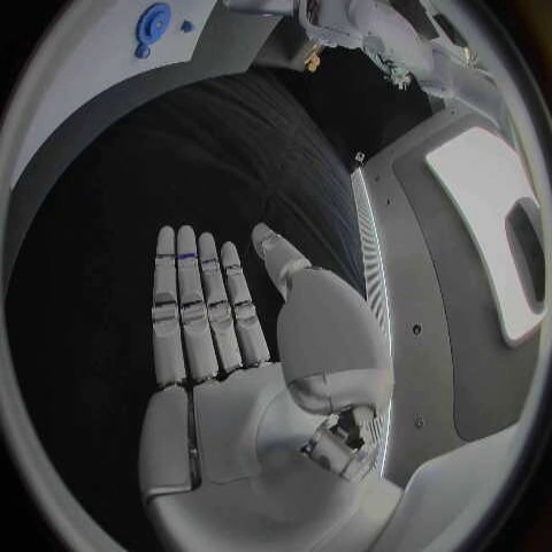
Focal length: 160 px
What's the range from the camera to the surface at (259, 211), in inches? Approx. 31.8 in.
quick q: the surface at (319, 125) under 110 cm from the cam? No.
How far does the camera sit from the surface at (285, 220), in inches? Approx. 36.2 in.
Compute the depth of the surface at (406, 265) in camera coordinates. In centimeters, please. Approx. 114.0 cm.
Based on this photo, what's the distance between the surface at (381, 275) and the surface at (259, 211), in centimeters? Approx. 131.6 cm.
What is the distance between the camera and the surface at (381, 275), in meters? Approx. 1.338 m.
